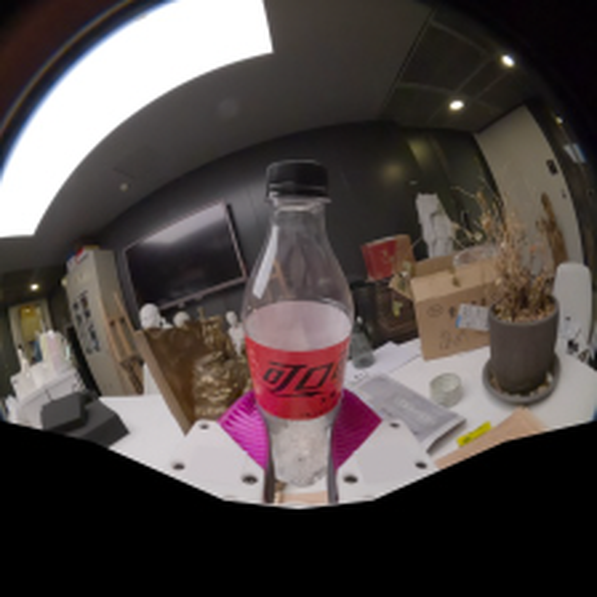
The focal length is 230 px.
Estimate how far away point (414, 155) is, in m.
2.18
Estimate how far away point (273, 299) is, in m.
0.09
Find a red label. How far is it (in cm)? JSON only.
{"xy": [286, 385], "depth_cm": 9.2}
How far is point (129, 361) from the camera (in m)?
2.11
